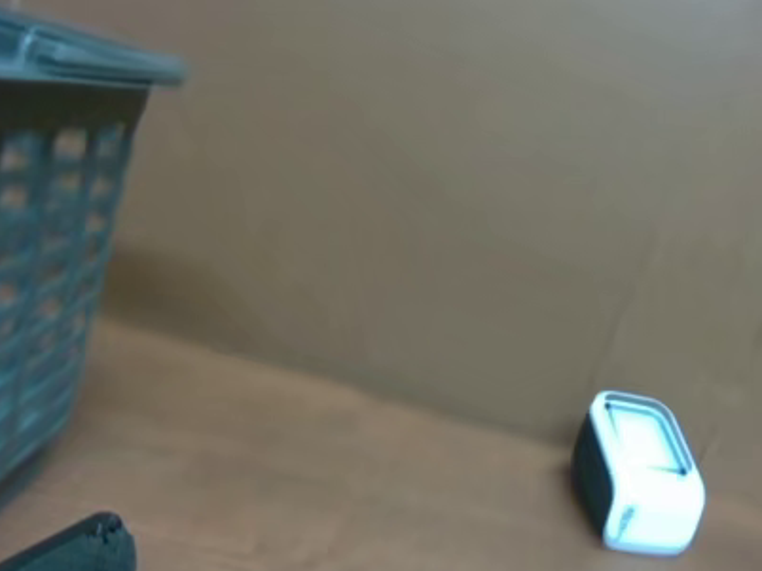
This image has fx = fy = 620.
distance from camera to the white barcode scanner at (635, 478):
51.6 centimetres.
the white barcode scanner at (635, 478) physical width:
11.1 centimetres.
